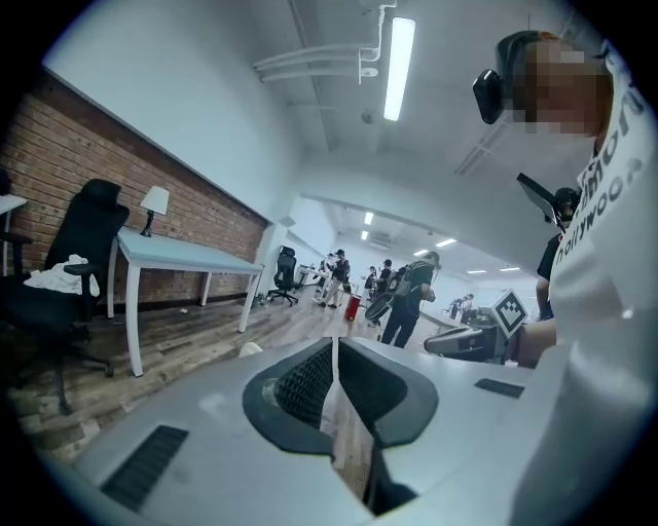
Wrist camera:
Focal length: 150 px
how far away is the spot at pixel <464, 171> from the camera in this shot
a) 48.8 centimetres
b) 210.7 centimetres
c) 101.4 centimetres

b) 210.7 centimetres

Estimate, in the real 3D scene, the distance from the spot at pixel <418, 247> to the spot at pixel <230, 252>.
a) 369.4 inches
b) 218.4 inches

b) 218.4 inches

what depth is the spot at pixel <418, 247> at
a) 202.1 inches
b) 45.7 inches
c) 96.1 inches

a) 202.1 inches

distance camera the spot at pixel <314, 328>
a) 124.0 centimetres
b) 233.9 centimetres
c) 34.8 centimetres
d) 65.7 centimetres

b) 233.9 centimetres

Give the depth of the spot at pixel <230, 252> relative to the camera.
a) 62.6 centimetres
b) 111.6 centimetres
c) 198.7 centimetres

c) 198.7 centimetres

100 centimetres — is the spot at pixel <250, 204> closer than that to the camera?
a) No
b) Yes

a) No

